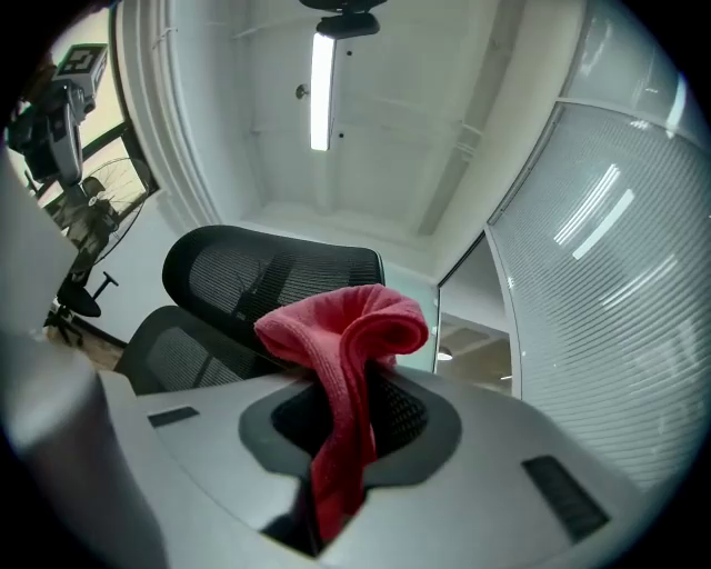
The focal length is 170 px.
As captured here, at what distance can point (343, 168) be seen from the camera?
2.131m

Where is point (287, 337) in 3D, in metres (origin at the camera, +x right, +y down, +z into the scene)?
(-0.041, 0.034, 0.093)

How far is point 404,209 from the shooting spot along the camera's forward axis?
241.7 centimetres

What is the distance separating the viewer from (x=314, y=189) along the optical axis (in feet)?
8.062

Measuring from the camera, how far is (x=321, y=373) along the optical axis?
0.259ft

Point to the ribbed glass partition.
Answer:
(600, 246)

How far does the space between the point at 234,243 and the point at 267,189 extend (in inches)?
124.25

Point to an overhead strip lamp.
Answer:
(323, 90)

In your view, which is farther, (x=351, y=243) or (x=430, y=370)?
(x=351, y=243)

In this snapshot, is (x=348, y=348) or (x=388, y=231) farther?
(x=388, y=231)

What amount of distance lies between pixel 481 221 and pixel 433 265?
981 mm

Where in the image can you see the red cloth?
[346, 335]

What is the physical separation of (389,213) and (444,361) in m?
2.927

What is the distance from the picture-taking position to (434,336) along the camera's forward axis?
1.513 metres

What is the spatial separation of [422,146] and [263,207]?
105.03 inches

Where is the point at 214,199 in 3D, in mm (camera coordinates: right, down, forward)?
(-1621, -930, 1469)

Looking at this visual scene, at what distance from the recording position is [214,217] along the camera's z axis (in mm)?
1643

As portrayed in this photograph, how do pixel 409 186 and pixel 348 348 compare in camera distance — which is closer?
pixel 348 348

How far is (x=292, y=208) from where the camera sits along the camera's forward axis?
2649 mm

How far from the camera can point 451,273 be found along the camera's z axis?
1614mm
